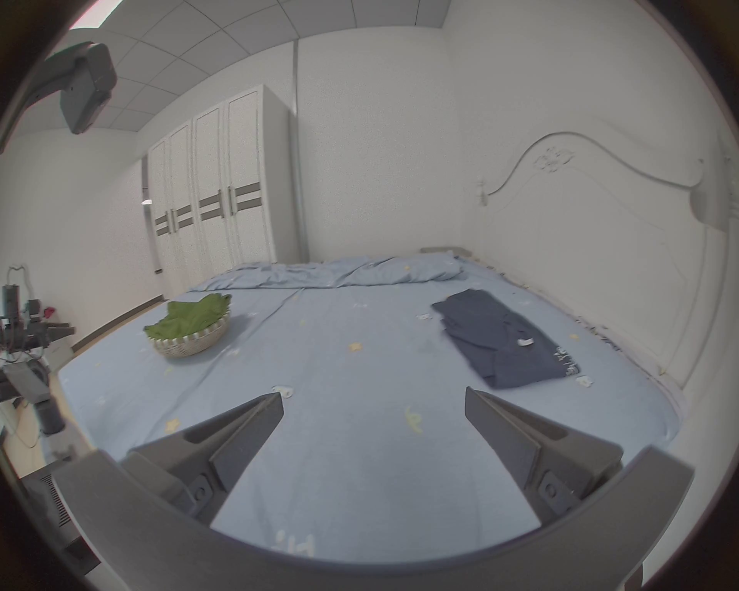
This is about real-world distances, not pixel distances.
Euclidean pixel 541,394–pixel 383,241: 176.1cm
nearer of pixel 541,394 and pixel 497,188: pixel 541,394
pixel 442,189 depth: 165.2cm
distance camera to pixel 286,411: 29.5cm
